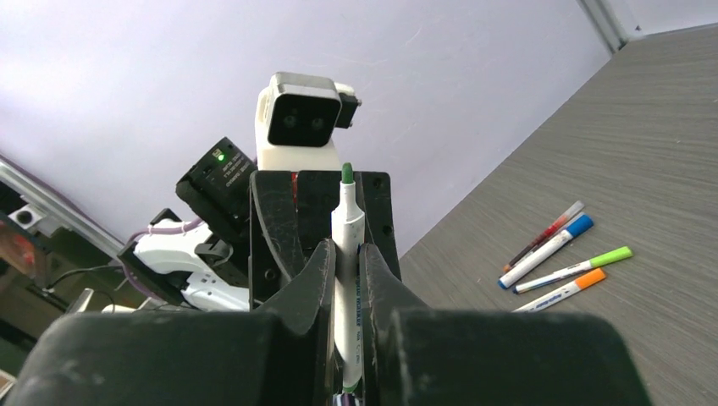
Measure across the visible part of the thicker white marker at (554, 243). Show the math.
Actual size ≈ 14.2 cm
Edge pixels: (499, 285), (589, 218)
Apparent size = √((589 − 499)² + (285 − 218)²) = 112 px
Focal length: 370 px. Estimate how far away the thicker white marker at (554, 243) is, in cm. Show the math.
Distance from the camera = focal length × actual size / apparent size = 370 × 14.2 / 112 = 46.9 cm
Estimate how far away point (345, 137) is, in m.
0.741
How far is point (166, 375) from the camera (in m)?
0.030
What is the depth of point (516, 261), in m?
0.512
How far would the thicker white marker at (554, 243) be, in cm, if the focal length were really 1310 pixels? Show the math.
Distance from the camera = focal length × actual size / apparent size = 1310 × 14.2 / 112 = 166.1 cm
